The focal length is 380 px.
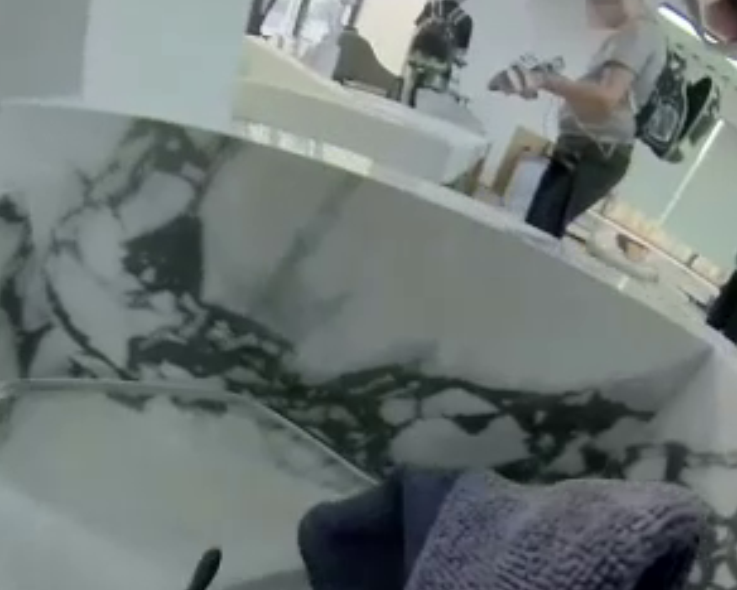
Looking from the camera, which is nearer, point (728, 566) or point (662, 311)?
point (728, 566)

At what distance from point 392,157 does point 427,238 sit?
0.385m

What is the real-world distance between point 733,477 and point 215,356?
21.0 centimetres

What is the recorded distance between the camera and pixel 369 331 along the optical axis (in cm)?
14.9

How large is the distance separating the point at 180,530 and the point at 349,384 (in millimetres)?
116

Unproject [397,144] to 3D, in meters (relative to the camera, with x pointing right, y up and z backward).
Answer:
(0.031, 0.182, -0.473)

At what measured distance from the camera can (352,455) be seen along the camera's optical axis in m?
0.181

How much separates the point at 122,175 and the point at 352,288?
0.108m

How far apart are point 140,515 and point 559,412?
0.686 feet

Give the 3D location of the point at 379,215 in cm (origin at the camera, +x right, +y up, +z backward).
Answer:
(0.3, 2.6, -13.0)

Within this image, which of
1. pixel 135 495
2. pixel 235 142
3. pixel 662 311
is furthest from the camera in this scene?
pixel 135 495

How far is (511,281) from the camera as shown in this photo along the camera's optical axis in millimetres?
123

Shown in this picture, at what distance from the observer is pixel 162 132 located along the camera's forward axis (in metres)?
0.141

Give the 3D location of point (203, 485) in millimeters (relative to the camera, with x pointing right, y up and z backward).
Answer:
(-94, -97, -187)

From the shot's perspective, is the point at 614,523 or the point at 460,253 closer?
the point at 614,523

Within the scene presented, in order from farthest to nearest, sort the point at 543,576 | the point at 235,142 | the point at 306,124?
the point at 306,124, the point at 235,142, the point at 543,576

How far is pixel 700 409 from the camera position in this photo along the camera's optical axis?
9.8 cm

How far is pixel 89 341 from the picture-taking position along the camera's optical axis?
0.210m

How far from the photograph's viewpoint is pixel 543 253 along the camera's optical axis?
0.116 metres

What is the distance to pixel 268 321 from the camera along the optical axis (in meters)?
0.162

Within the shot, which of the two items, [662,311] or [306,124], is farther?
[306,124]

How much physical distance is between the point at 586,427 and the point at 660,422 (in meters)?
0.030

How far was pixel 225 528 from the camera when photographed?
0.168 meters
